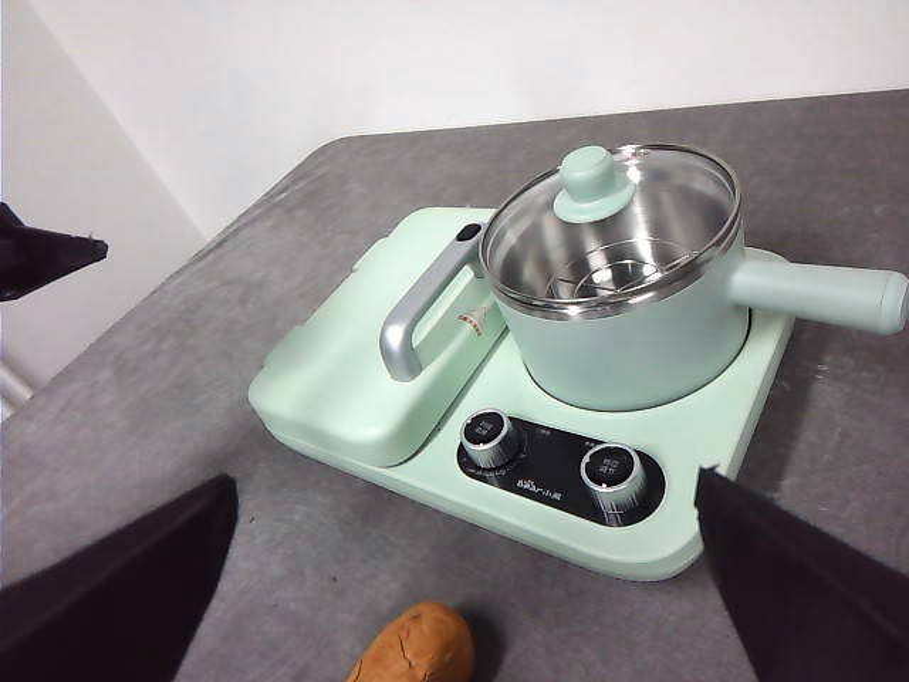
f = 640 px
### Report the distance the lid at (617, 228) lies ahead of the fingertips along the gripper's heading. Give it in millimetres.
Approximately 311 millimetres.

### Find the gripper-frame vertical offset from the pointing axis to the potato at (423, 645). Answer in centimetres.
Down 20.5 centimetres.

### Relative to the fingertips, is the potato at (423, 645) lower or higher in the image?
Lower.

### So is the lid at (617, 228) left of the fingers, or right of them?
Right.

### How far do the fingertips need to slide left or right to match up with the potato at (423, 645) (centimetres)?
Left 2.3 centimetres.

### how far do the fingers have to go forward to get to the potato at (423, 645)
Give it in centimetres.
Approximately 15.6 centimetres.

